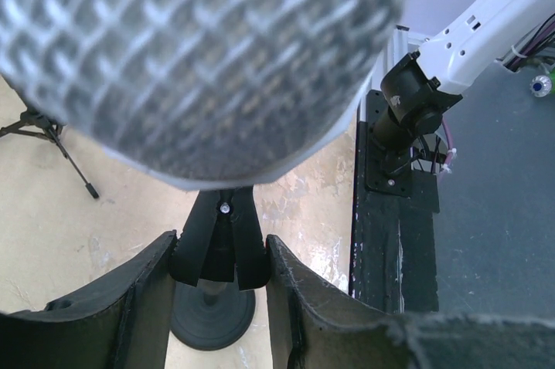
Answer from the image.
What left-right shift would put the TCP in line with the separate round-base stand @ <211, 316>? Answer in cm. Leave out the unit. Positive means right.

-2.5

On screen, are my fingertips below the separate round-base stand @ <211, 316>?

no

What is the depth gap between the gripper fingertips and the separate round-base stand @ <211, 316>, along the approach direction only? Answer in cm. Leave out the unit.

6.0

